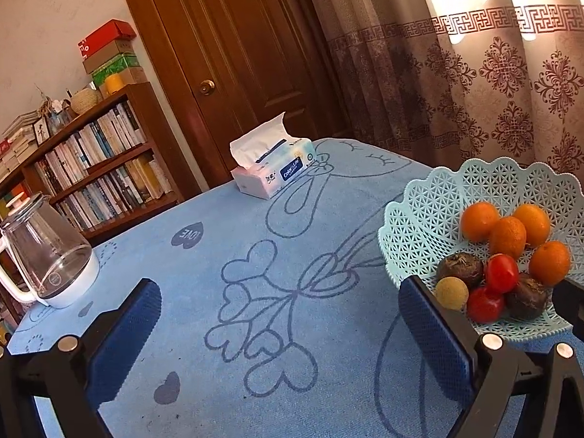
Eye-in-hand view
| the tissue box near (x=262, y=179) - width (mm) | 64 |
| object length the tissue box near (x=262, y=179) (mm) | 151 |
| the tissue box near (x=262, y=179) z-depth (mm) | 469 |
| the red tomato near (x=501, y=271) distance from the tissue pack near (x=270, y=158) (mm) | 396 |
